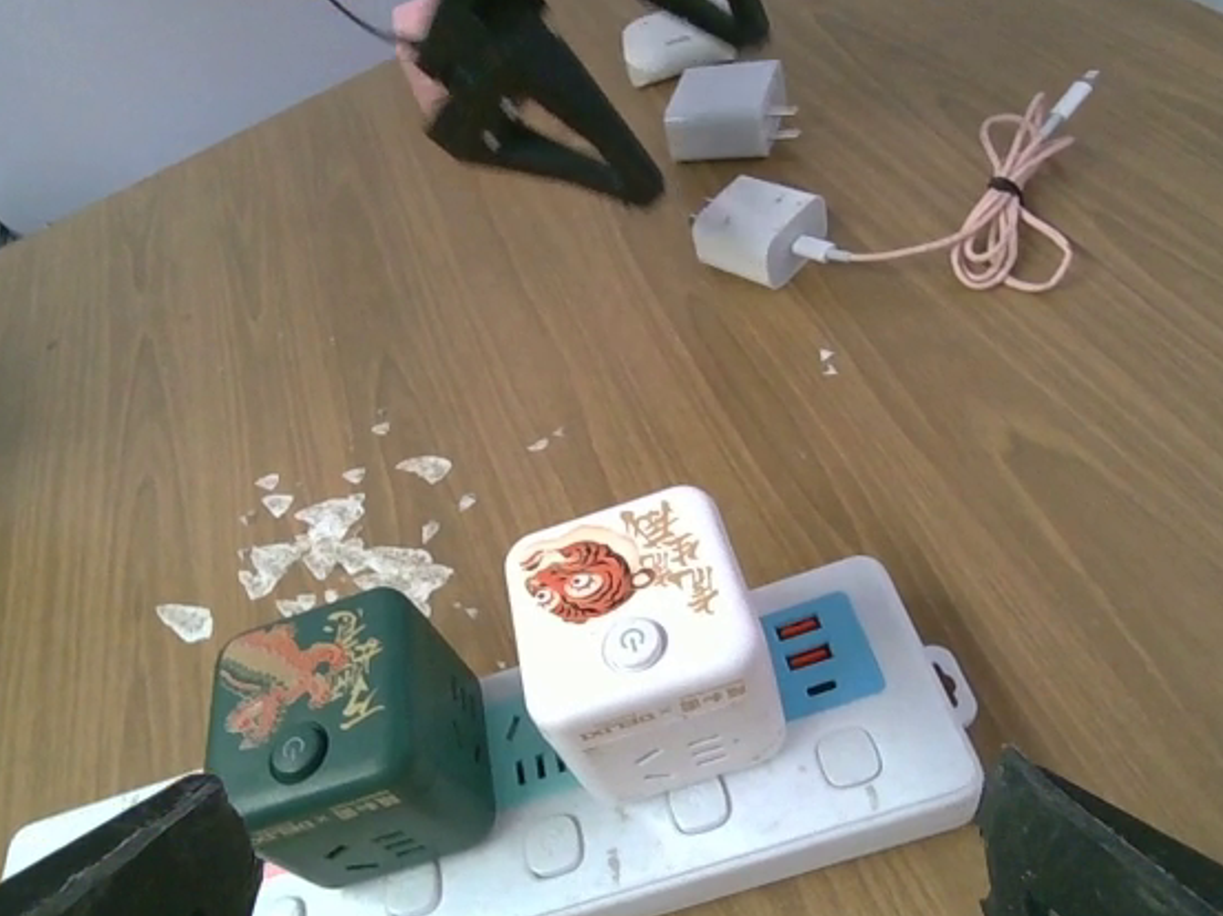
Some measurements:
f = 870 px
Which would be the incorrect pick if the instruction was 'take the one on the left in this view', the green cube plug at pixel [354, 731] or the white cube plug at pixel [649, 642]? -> The white cube plug
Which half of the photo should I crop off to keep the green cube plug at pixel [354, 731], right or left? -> Right
